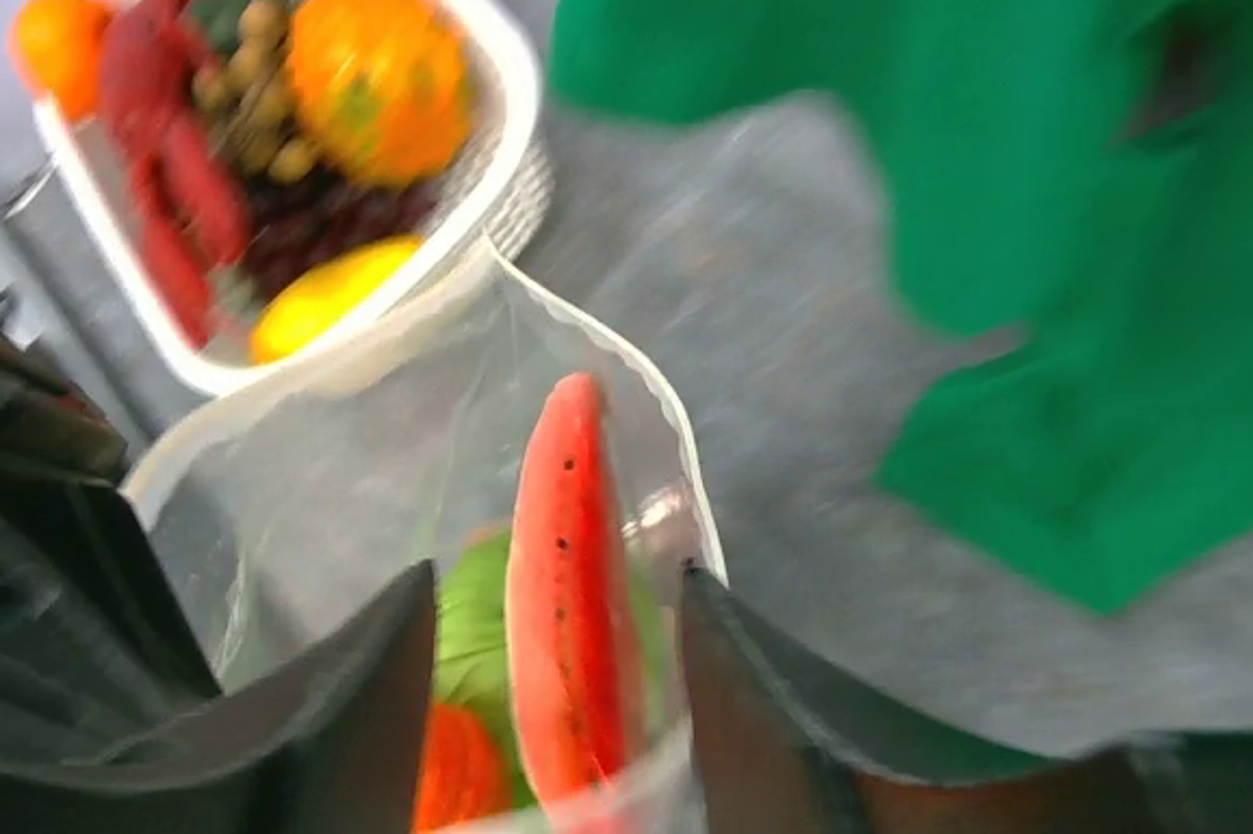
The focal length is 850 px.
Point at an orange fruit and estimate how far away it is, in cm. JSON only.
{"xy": [382, 81], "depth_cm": 42.8}
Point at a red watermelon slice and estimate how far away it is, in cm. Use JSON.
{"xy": [569, 627], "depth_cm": 24.1}
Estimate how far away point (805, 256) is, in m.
0.428
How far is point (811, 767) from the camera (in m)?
0.073
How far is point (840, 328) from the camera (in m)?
0.413
